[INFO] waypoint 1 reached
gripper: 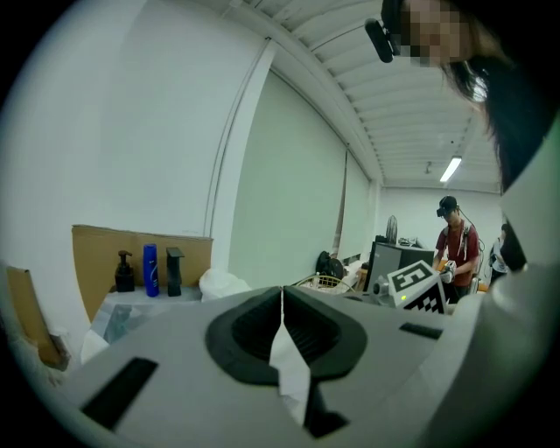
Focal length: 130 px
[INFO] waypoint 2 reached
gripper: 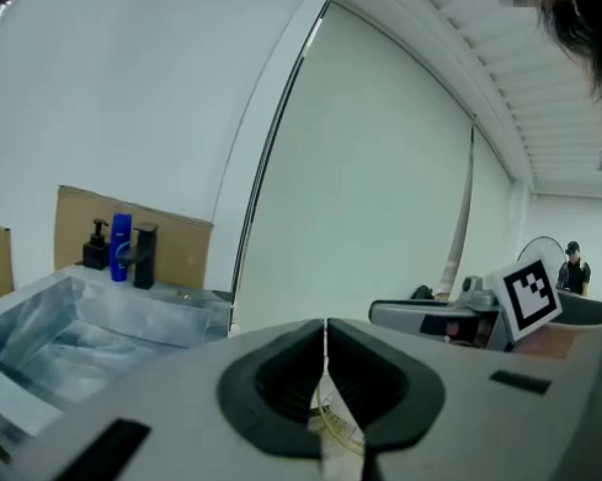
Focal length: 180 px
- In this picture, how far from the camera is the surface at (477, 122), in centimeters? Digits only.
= 118.5
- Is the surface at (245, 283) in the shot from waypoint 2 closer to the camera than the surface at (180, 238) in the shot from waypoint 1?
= no
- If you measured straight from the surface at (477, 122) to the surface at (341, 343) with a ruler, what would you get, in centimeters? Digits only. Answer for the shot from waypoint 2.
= 242.8
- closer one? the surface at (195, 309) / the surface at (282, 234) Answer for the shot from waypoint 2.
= surface at (195, 309)
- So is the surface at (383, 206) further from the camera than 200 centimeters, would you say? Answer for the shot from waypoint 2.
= no
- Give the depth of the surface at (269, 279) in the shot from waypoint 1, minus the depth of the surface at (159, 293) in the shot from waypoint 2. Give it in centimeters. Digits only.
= 60.1
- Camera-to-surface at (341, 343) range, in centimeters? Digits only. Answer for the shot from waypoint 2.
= 9.1
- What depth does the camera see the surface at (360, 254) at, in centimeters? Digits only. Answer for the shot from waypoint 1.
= 308.1
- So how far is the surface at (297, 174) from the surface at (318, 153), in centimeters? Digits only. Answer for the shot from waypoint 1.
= 51.8
